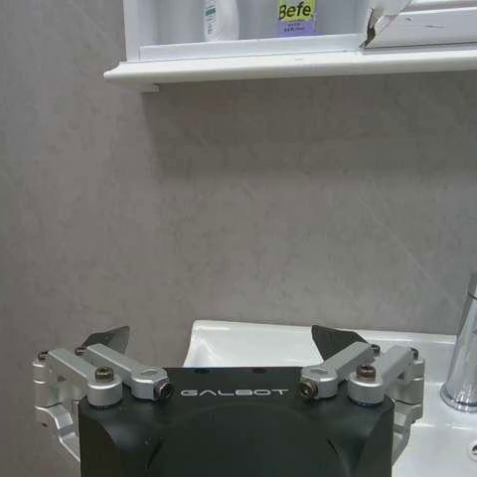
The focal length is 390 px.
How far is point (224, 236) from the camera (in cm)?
61.0
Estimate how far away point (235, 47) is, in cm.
44.5
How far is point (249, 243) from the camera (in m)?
0.61
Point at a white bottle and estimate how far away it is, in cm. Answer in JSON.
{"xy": [221, 14], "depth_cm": 45.6}
